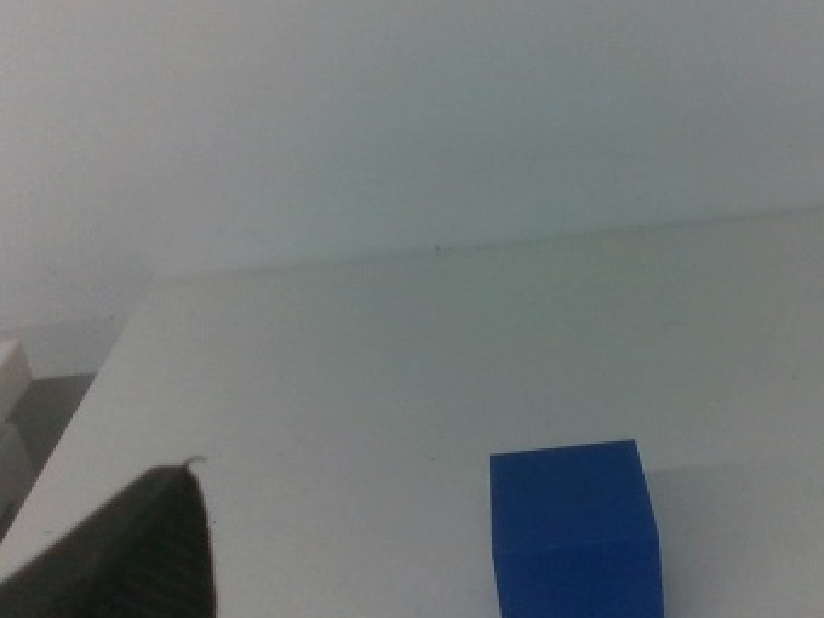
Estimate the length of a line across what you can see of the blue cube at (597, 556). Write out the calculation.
Real span ≈ 4.8 cm
Edges: (494, 568), (658, 549)
Span in pixels = √((658 - 494)² + (568 - 549)²) = 165 px
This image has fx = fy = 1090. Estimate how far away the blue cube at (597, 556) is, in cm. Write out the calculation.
Depth = focal length · real span / span in pixels = 1090 · 4.8 / 165 = 31.7 cm
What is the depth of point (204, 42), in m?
0.597
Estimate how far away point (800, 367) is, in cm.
49.3
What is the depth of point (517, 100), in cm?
61.5
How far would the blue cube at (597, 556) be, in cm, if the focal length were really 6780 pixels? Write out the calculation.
Depth = focal length · real span / span in pixels = 6780 · 4.8 / 165 = 197.2 cm
